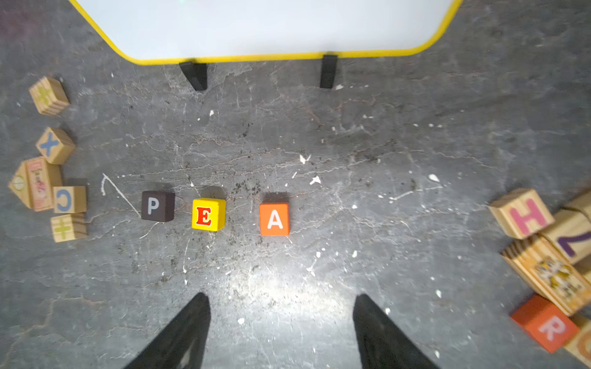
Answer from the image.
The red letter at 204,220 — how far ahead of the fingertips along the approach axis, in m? 0.112
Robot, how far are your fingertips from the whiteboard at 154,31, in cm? 23.2
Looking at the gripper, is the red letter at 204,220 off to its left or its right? left
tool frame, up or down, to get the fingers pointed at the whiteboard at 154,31 up
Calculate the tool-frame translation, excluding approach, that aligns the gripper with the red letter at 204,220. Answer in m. left by 0.085; down by 0.039
